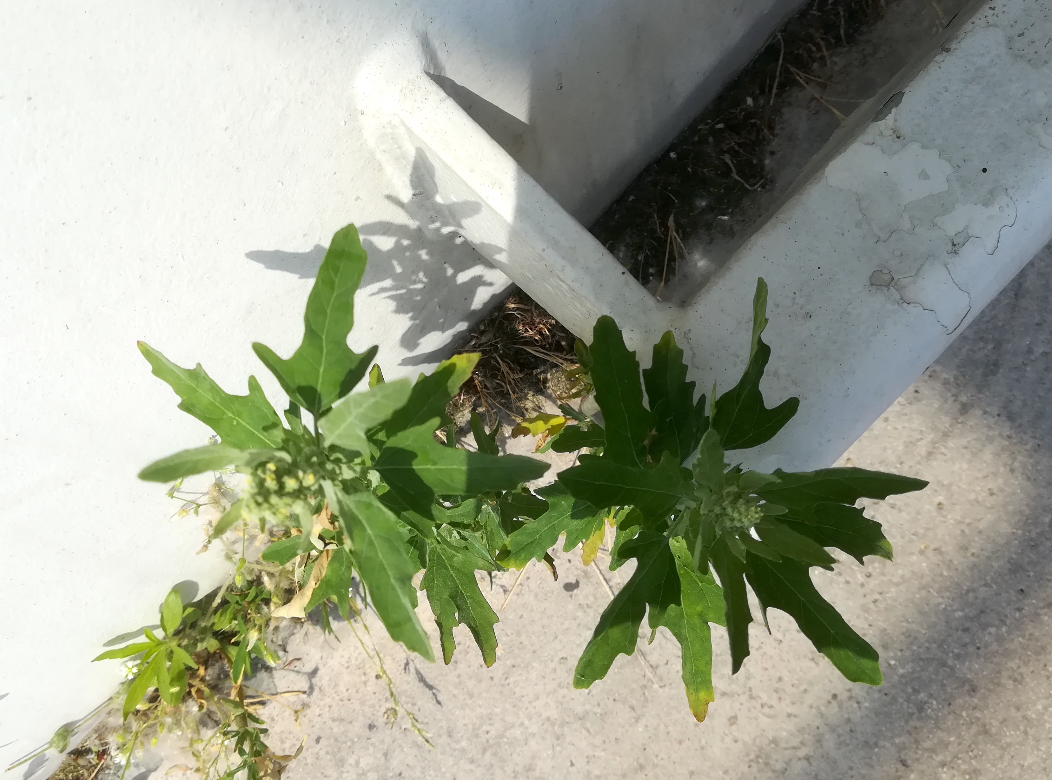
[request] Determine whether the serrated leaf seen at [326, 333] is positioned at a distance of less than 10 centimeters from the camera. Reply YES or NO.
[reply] NO
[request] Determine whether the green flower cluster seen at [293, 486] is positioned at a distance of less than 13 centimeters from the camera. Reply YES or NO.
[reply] NO
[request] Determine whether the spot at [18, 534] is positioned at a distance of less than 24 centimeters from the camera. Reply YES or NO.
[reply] NO
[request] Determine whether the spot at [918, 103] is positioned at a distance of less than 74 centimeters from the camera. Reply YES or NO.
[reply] YES
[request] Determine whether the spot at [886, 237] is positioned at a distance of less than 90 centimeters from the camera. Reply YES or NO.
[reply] YES
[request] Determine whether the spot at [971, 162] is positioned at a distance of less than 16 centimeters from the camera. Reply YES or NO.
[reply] NO
